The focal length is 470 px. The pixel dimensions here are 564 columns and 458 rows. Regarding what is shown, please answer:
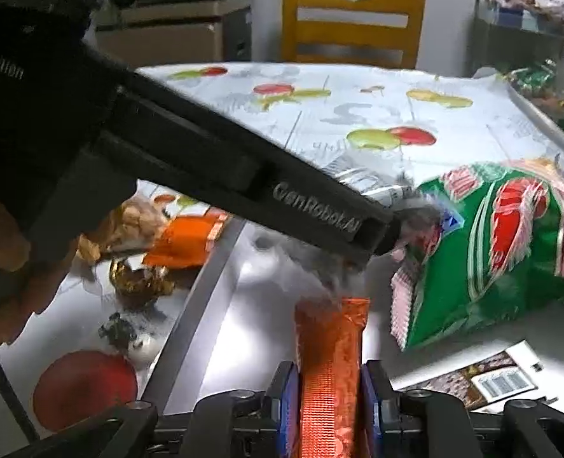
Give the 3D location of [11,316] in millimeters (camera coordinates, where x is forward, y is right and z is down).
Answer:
(140, -92, 27)

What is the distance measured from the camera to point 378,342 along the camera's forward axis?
8.69 inches

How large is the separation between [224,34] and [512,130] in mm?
996

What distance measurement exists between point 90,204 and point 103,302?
0.468ft

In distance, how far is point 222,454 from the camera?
0.228ft

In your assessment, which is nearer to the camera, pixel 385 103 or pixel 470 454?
pixel 470 454

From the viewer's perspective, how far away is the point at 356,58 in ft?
4.59

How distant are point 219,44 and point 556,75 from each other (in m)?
1.02

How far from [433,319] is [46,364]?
192mm

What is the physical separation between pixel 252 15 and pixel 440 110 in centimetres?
114.8

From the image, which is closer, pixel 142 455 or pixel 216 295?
pixel 142 455

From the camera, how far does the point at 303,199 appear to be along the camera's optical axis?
0.384 ft

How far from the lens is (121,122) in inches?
4.00

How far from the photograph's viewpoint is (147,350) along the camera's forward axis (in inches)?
8.61

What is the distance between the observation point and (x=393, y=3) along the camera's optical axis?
1246mm

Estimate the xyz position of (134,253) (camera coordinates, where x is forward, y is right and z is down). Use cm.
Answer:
(29.5, -9.5, 1.4)

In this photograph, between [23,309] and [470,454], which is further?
[23,309]

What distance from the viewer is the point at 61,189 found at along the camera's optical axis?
122 millimetres

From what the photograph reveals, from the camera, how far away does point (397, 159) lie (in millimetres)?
413

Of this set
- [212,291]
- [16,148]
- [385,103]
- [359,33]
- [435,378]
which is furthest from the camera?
[359,33]

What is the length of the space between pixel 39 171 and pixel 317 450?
4.00 inches

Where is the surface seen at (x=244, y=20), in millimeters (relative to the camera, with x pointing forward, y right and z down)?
(1410, -131, -664)

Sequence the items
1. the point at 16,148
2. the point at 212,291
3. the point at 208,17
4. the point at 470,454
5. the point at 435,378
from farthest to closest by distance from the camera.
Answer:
the point at 208,17 → the point at 212,291 → the point at 435,378 → the point at 16,148 → the point at 470,454
